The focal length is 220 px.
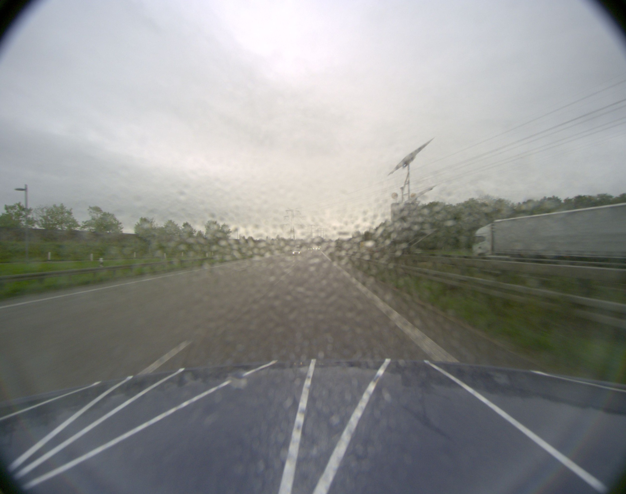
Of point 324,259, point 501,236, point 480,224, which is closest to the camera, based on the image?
point 501,236

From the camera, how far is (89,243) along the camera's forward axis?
3445cm

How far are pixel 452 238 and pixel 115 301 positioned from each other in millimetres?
73703

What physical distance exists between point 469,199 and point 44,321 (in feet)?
254

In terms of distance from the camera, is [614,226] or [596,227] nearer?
[614,226]

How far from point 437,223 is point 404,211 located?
74.9m

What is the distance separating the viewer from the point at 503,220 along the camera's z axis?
51.7m

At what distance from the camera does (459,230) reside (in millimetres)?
60478

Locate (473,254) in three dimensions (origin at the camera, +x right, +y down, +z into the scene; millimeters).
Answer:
(28345, 972, 39173)

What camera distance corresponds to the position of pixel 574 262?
14.6 metres

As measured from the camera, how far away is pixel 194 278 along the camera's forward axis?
13289 mm

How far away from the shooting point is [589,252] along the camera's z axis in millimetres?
12964

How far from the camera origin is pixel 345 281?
34.7ft

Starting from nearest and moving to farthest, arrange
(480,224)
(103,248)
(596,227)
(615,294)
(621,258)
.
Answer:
(615,294) < (621,258) < (596,227) < (103,248) < (480,224)

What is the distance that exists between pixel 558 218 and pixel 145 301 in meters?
23.7

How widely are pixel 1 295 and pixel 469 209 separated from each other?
252 ft

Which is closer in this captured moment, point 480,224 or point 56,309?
point 56,309

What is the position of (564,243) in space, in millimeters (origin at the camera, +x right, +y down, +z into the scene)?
(16341, -366, 14355)

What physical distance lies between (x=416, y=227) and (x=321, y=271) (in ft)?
21.5

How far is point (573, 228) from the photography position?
546 inches

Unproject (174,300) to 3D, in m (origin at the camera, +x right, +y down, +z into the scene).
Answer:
(-4.88, 1.79, 7.68)

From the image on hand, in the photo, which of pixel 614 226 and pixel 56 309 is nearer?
pixel 56 309

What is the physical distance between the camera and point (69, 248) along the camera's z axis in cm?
3136
